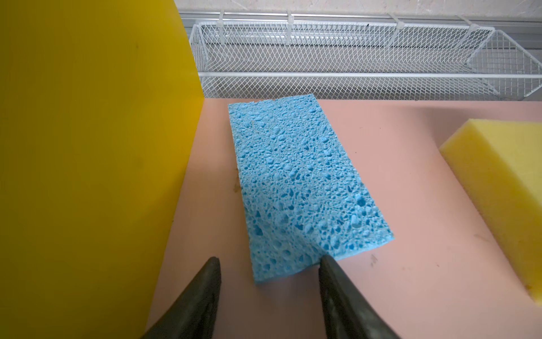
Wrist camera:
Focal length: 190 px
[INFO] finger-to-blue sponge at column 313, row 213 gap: 35 millimetres.
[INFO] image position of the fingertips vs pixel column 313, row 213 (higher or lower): Lower.
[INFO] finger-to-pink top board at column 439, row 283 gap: 90 millimetres.
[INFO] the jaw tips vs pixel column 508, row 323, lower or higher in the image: Higher.
